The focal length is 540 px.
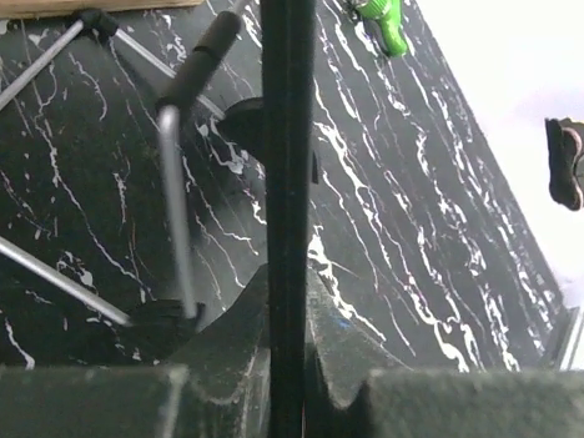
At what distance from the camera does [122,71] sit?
1.004 feet

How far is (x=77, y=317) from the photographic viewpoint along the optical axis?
0.23 m

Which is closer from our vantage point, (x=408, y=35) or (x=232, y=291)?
(x=232, y=291)

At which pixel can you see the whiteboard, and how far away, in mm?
(288,61), 53 mm

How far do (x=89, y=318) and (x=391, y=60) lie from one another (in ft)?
1.59

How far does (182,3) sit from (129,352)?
0.779 feet

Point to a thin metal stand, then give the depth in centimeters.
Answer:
(28,261), 22.7 centimeters

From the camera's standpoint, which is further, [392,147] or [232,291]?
[392,147]

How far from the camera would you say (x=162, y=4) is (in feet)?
1.14

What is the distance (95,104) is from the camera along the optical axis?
28.4cm

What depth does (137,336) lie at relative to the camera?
252 millimetres

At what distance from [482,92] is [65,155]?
70.0 cm

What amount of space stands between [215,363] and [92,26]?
27.2 centimetres

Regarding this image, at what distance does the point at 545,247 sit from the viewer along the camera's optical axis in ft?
2.67

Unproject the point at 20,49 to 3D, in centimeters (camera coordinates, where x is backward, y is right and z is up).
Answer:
(-26.2, -13.3, 8.3)

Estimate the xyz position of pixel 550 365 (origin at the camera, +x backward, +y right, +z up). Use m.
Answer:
(-0.635, 0.307, -0.173)

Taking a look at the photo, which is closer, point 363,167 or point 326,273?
point 326,273

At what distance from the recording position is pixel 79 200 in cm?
25.5

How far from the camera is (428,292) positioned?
47.5cm
